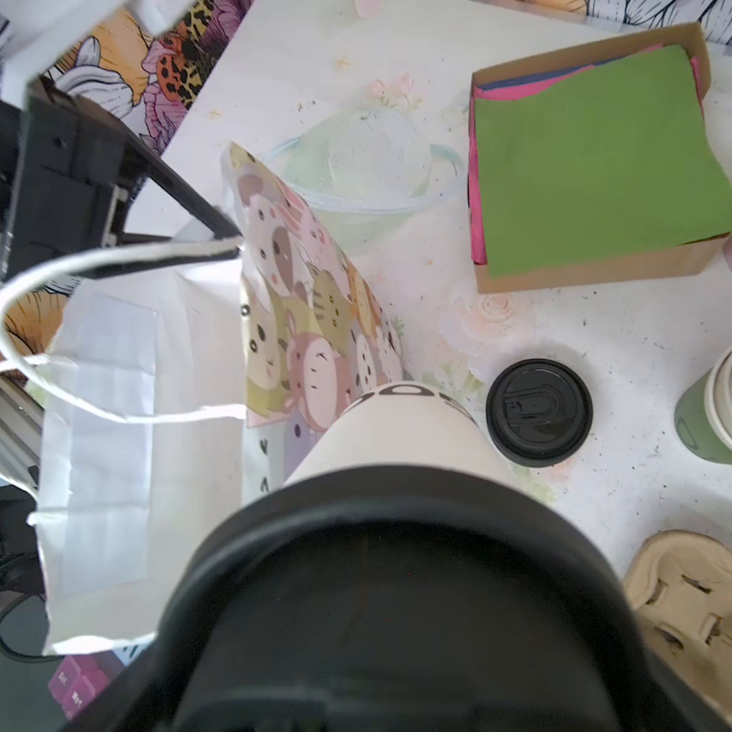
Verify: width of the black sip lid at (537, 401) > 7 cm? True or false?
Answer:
True
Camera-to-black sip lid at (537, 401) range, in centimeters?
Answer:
~35.2 cm
